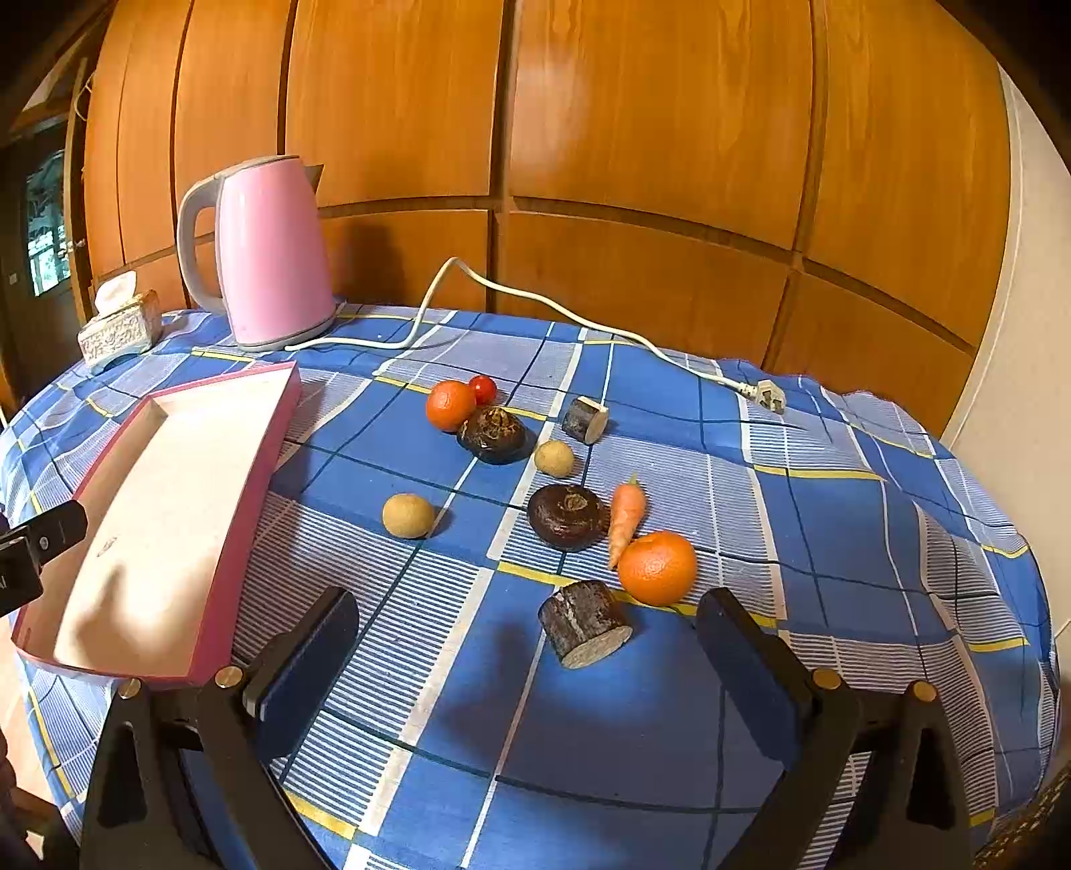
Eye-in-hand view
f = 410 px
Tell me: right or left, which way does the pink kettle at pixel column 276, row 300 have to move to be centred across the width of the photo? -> right
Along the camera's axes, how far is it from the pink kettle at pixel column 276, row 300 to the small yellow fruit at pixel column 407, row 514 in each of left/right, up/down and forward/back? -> right 8.8 in, down 8.6 in, back 6.6 in
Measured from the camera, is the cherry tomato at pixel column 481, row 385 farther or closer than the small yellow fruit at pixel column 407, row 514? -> farther
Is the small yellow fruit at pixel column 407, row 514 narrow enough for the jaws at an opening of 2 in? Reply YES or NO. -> YES
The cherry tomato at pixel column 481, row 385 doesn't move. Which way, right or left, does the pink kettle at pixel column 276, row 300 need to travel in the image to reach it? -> right
